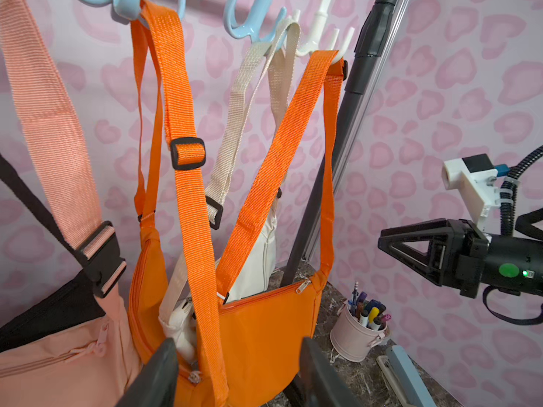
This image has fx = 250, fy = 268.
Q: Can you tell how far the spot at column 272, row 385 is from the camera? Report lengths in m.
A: 0.437
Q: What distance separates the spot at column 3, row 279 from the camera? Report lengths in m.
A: 0.363
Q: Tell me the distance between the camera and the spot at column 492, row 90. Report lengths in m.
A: 0.584
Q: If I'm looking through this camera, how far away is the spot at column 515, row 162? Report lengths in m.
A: 0.575
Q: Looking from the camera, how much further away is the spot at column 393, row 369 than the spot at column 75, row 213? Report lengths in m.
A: 0.436
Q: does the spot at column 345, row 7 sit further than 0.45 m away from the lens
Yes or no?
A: yes
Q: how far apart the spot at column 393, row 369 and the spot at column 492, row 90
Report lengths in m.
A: 0.610
